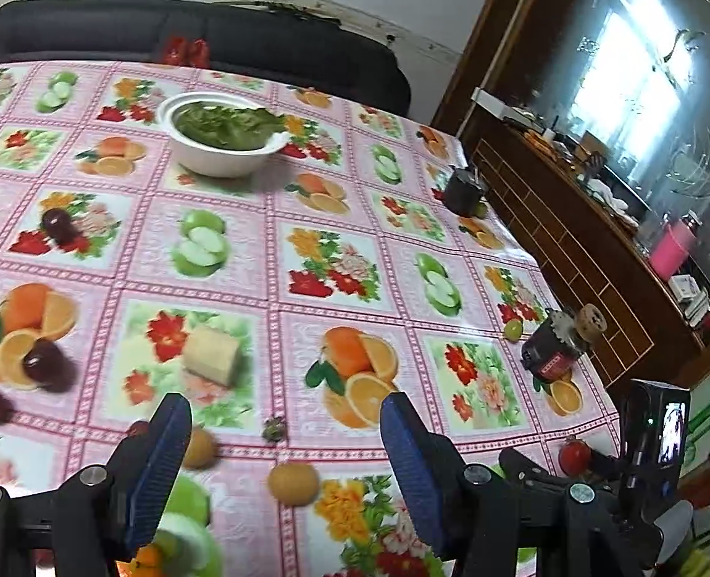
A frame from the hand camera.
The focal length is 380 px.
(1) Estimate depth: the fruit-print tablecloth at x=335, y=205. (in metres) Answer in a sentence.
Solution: The fruit-print tablecloth at x=335, y=205 appears at a camera distance of 0.433 meters.
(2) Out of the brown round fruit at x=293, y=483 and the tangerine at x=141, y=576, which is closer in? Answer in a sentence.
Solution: Out of the brown round fruit at x=293, y=483 and the tangerine at x=141, y=576, closest to the camera is the tangerine.
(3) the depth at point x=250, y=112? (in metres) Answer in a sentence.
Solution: From the viewpoint of this photo, point x=250, y=112 is 0.365 meters away.
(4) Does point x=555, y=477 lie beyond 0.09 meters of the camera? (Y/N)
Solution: Y
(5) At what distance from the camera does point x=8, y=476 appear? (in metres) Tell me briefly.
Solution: The distance from the camera to point x=8, y=476 is 0.121 meters.
